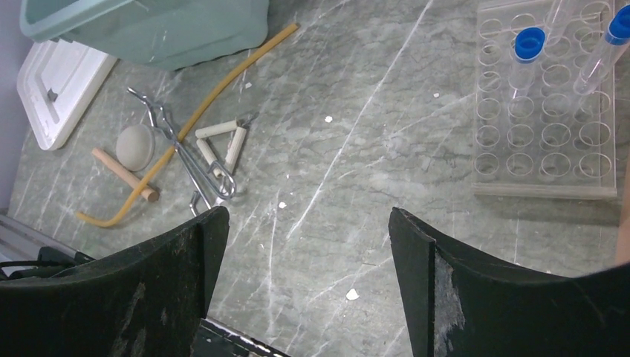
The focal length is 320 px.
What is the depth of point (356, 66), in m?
0.30
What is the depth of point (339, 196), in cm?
29.2
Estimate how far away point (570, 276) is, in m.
0.22
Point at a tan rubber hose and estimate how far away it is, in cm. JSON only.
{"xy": [103, 223], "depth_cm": 43.5}
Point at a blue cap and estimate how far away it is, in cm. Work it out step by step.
Location: (530, 39)
Edges: (530, 27), (530, 62)
Span in pixels = 62 - 27 = 35 px
Actual span ~ 1.7 cm
Distance from the camera = focal length * actual span / span in pixels = 320 * 1.7 / 35 = 15.5 cm
